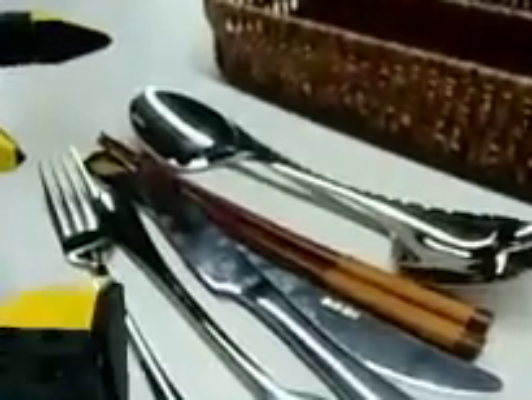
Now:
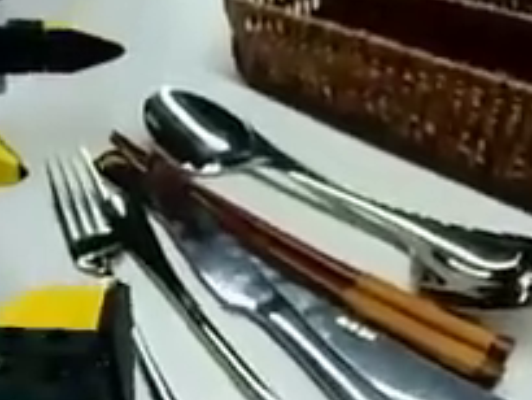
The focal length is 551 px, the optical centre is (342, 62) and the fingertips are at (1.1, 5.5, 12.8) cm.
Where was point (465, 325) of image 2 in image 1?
[445, 301]
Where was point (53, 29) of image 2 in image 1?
[41, 21]
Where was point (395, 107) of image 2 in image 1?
[372, 100]
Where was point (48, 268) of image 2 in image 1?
[41, 270]
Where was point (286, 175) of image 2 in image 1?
[270, 167]
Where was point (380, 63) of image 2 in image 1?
[356, 58]
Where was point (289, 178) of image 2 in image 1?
[273, 170]
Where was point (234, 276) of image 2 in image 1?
[222, 264]
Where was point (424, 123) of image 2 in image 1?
[400, 114]
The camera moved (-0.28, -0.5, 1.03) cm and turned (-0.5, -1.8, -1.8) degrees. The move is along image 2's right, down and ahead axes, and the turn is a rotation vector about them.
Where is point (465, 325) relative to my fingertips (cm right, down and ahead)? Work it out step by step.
In image 1: (445, 301)
Lens distortion: too large to triangulate
Depth by eye ≈ 16.0 cm
Right of the camera ≈ 4.0 cm
Down from the camera ≈ 8.5 cm
From the fingertips = (right, down, depth) − fingertips = (4.0, 8.5, 16.0) − (1.1, 5.5, 12.8) = (2.9, 3.0, 3.2) cm
Between the fingers? no
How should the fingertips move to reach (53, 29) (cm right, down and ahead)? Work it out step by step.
In image 1: (41, 21)
Lens distortion: too large to triangulate
Depth by eye ≈ 26.4 cm
Right of the camera ≈ -15.4 cm
Down from the camera ≈ -1.7 cm
From the fingertips = (right, down, depth) − fingertips = (-15.4, -1.7, 26.4) − (1.1, 5.5, 12.8) = (-16.5, -7.2, 13.6) cm
Between the fingers? no
